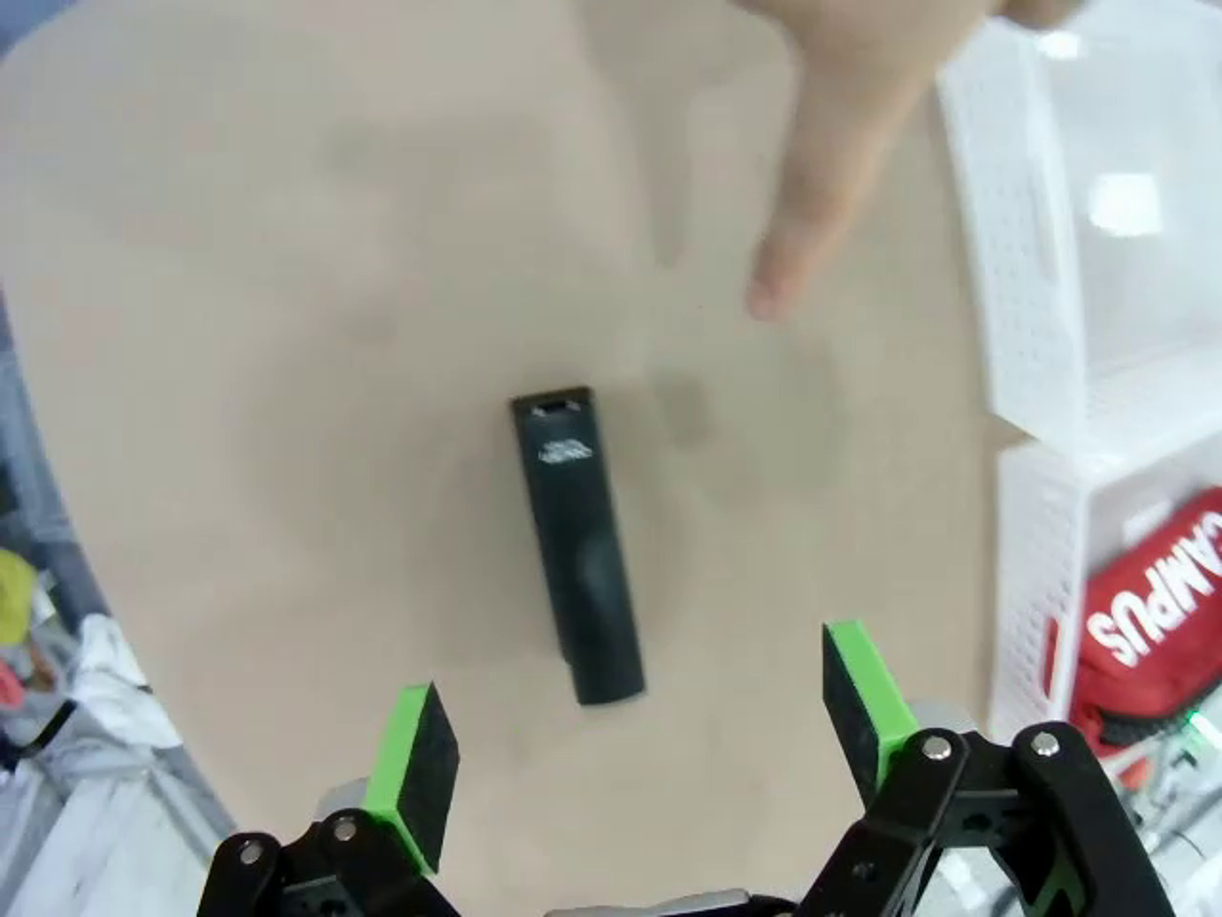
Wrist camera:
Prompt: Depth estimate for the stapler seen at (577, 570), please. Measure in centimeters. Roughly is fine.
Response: approx. 24 cm

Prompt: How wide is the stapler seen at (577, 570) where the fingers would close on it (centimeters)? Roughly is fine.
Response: approx. 3 cm

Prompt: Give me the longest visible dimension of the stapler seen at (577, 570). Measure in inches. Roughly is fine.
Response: approx. 5 in

